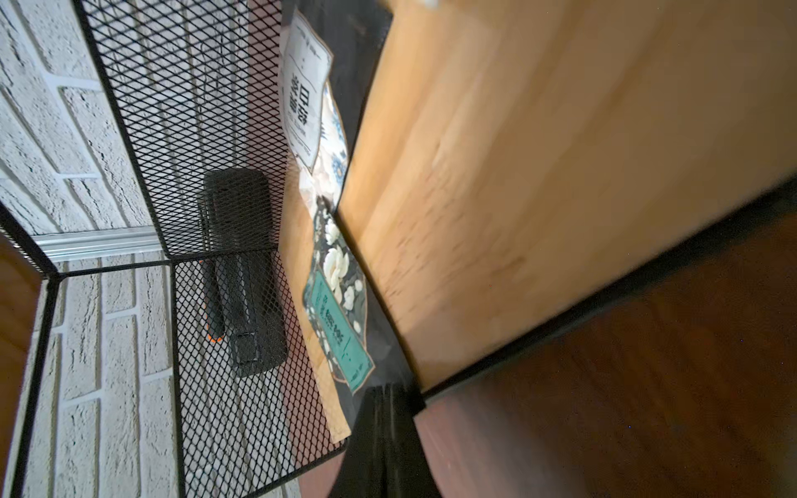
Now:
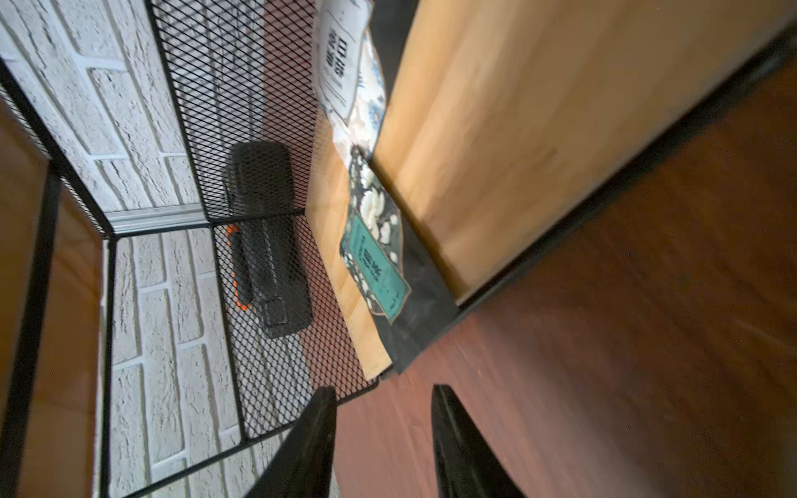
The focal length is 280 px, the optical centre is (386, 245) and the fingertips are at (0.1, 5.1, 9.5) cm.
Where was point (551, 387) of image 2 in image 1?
out of view
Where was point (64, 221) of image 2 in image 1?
out of view
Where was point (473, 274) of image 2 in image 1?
[436, 367]
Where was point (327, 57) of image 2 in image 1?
[291, 103]
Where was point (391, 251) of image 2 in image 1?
[354, 319]
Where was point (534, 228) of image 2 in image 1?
[500, 338]
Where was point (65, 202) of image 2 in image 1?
out of view
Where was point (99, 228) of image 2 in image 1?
[38, 268]
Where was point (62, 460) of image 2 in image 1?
out of view
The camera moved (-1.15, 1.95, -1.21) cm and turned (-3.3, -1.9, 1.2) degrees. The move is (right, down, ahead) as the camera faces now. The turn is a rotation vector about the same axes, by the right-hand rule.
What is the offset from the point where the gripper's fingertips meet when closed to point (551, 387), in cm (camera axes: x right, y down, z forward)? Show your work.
Match in image 1: out of view, so can't triangulate
Estimated depth ≈ 9.1 cm
Right of the camera ≈ 5.4 cm
Down from the camera ≈ 4.3 cm
From the fingertips = (right, down, depth) - fingertips = (5.4, 4.3, 9.1) - (0.1, 5.1, 9.5) = (5.3, -0.8, -0.4) cm
Between the fingers? no
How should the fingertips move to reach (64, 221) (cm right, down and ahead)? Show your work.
Match in image 1: out of view, so can't triangulate
Estimated depth ≈ 14.6 cm
Right of the camera = (x - centre x) × depth / focal length = (64 - 386) × 14.6 / 280 = -16.8 cm
Down from the camera = (y - centre y) × depth / focal length = (221 - 245) × 14.6 / 280 = -1.3 cm
From the fingertips = (right, down, depth) - fingertips = (-16.8, -1.3, 14.6) - (0.1, 5.1, 9.5) = (-16.9, -6.4, 5.1) cm
Between the fingers? no
